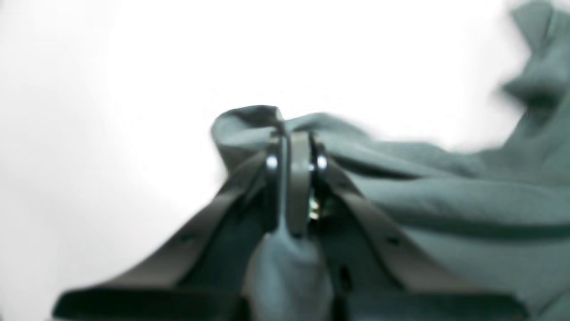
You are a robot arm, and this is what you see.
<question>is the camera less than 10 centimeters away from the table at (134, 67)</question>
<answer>No</answer>
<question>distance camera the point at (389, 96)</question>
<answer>21.0 centimeters</answer>
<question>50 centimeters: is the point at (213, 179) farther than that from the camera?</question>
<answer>No</answer>
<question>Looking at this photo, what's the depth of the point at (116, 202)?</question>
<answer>19.5 centimeters</answer>
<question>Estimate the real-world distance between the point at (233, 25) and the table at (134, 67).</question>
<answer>9.1 centimeters</answer>
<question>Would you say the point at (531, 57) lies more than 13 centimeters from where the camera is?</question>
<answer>Yes</answer>
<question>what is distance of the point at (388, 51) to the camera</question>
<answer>21.3 centimeters</answer>
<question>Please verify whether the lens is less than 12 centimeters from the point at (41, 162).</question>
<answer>No</answer>
